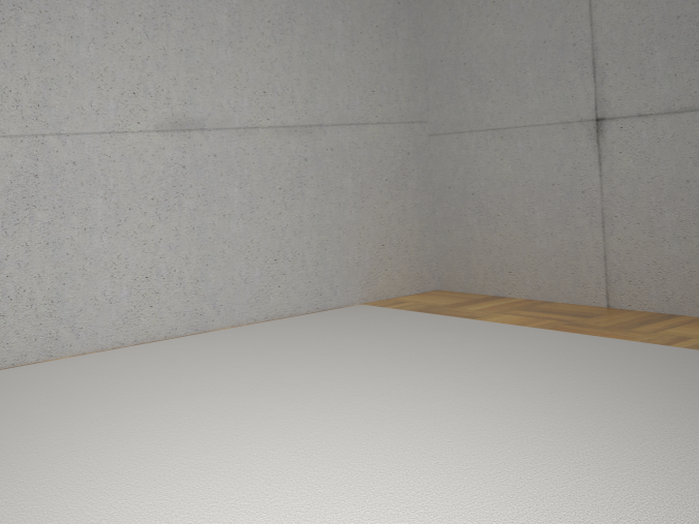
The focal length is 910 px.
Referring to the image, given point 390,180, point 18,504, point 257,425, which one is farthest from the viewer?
point 390,180

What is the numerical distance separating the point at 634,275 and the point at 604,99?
1.01m

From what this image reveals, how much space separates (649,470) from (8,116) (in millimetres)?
3463

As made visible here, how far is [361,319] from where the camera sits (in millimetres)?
5481

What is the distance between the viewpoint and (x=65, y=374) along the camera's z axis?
4.41 metres

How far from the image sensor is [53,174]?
474 centimetres

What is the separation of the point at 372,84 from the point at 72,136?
84.4 inches

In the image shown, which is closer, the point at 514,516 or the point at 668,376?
the point at 514,516

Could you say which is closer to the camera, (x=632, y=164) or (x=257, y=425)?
(x=257, y=425)

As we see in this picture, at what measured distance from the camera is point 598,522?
93.8 inches

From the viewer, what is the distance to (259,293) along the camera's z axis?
5587mm

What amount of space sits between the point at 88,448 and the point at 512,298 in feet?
11.2

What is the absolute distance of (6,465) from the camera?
306 cm

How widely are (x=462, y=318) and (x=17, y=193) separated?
255 cm

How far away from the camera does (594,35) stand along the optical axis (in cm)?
525

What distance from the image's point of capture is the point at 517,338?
469 cm

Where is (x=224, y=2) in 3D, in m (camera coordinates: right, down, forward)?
(-0.74, -1.55, 5.33)

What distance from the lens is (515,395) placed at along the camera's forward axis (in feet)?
11.9

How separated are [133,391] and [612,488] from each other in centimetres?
217

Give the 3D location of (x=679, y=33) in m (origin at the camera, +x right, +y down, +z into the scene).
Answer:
(1.74, -1.21, 4.85)

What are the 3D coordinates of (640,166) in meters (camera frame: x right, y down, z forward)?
(1.61, -0.53, 5.14)

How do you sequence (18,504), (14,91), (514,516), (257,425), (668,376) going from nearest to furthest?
1. (514,516)
2. (18,504)
3. (257,425)
4. (668,376)
5. (14,91)
